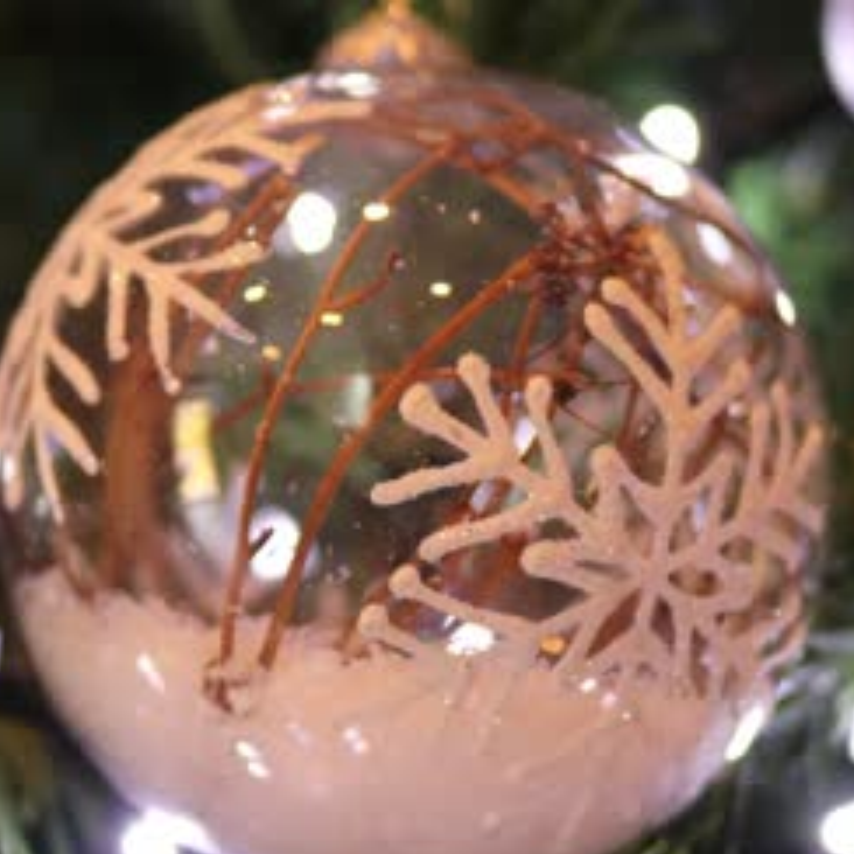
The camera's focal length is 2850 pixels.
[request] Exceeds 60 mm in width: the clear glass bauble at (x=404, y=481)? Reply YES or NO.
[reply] YES
